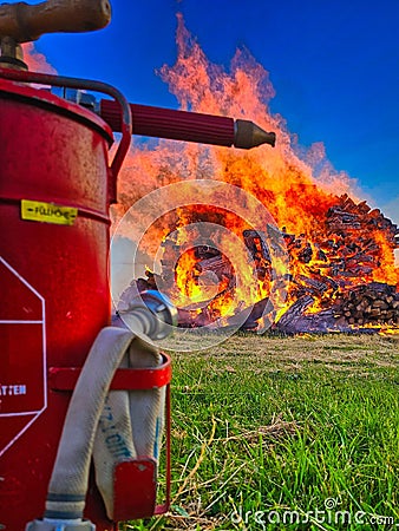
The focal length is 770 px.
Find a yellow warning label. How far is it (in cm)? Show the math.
Location: (47, 212)
Endpoints: (21, 208), (76, 216)
Span in the image = sqrt((76 - 21)^2 + (216 - 208)^2) = 56 px
Physical span: about 6.1 cm
Depth = focal length * physical span / span in the image = 770 * 6.1 / 56 = 83.9 cm
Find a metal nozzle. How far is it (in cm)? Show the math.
Location: (150, 315)
Endpoints: (118, 312), (176, 319)
Span in the image = sqrt((176 - 118)^2 + (319 - 312)^2) = 58 px
Physical span: about 7.0 cm
Depth = focal length * physical span / span in the image = 770 * 7.0 / 58 = 92.9 cm
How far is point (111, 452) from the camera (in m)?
0.859
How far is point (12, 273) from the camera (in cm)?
83.5
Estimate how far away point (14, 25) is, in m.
0.941
